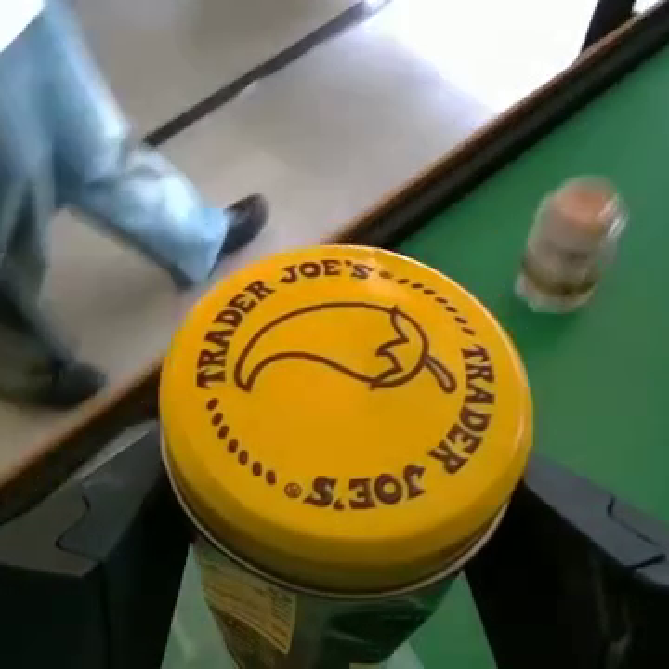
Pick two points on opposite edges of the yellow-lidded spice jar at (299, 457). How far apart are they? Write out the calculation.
Actual span ≈ 4.5 cm
Edge pixels: (162, 457), (528, 457)
Span in pixels = 528 - 162 = 366 px
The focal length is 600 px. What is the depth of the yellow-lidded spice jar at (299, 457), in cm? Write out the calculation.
Distance = focal length * actual span / span in pixels = 600 * 4.5 / 366 = 7.4 cm
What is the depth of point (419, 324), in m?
0.081
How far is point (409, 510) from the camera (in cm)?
6.7
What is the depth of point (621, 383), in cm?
29.5
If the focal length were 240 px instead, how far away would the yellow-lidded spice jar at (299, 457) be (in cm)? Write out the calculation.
Distance = focal length * actual span / span in pixels = 240 * 4.5 / 366 = 3.0 cm
